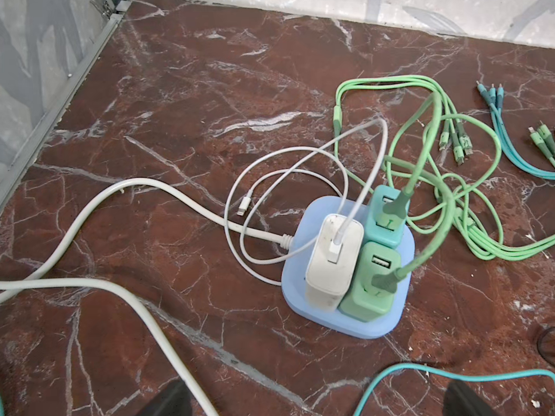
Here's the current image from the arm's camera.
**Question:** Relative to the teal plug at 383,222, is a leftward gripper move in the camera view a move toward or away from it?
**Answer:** away from

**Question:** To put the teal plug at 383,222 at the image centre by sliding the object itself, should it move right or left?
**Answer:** left

